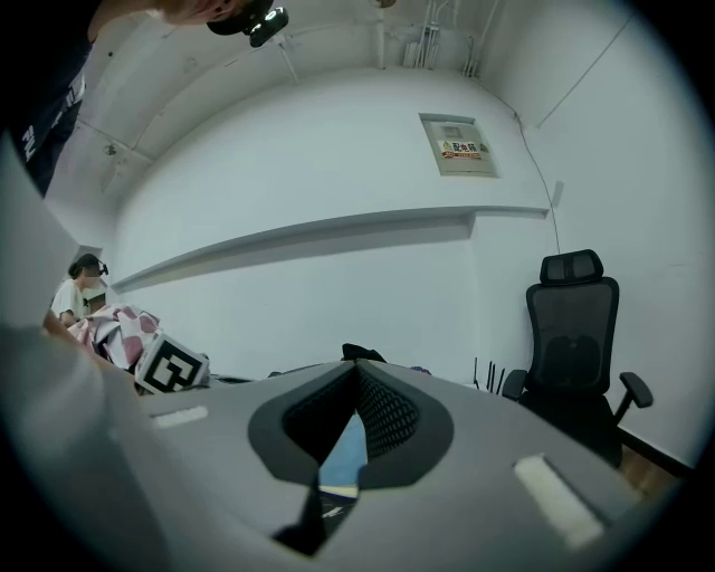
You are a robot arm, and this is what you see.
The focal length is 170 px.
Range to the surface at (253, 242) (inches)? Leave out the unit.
39.2

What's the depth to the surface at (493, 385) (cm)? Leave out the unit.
71.9

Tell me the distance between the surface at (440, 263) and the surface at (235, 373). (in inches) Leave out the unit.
63.5

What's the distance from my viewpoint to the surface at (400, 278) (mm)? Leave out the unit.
944

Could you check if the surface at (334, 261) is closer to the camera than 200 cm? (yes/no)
Yes

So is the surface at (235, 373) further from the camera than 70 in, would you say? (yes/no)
No

